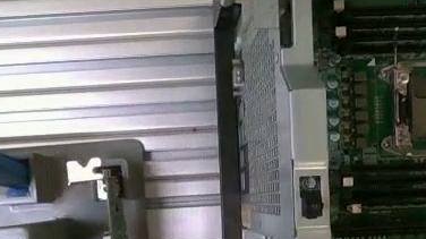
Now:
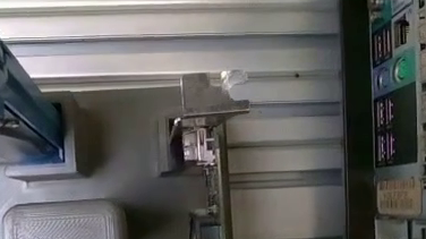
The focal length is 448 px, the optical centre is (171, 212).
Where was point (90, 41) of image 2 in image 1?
[53, 111]
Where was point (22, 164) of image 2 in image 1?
[6, 195]
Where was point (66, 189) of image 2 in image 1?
[37, 210]
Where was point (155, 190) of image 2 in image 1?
[95, 210]
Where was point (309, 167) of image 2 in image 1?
[202, 193]
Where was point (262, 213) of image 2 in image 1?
[170, 225]
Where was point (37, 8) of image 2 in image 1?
[19, 90]
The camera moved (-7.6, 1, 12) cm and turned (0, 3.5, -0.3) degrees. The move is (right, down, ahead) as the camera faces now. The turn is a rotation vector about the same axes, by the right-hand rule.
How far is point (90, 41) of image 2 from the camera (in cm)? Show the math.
In image 1: (53, 111)
Lens distortion: small
With the camera's turn undone = (53, 111) rotated by (0, -3.5, 0.3) degrees = (24, 108)
Disparity in y = 108 - 41 = 67 px
Pixels from centre = 108 - 212 = -104 px
Depth = (focal length × move down - pixels from centre × move ahead) / disparity = (448 × 1 - (-104) × 12) / 67 = (448 - (-1248)) / 67 = 1696 / 67 = 25.3 cm
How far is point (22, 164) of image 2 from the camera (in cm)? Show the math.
In image 1: (6, 195)
Lens distortion: small
With the camera's turn undone = (6, 195) rotated by (0, -3.5, 0.3) degrees = (-26, 194)
Disparity in x = -26 - 22 = -48 px
Pixels from centre = -26 - 171 = -197 px
Depth = (focal length × move right - pixels from centre × move ahead) / disparity = (448 × (-7.6) - (-197) × 12) / (-48) = (-3404.8 - (-2364)) / (-48) = -1040.8 / (-48) = 21.7 cm
